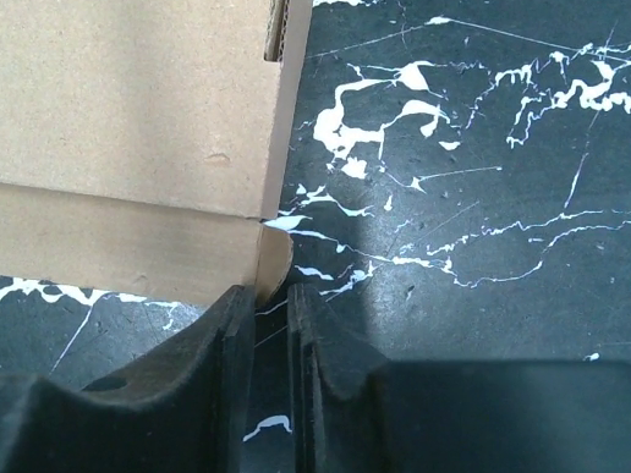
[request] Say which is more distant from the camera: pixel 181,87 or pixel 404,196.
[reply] pixel 404,196
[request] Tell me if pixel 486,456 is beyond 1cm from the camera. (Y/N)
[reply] Y
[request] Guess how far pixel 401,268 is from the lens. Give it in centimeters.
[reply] 15.5
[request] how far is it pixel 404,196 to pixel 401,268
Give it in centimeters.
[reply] 2.3
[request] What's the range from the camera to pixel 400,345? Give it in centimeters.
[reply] 15.5
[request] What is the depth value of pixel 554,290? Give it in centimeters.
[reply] 15.5
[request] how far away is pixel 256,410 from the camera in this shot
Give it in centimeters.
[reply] 15.5
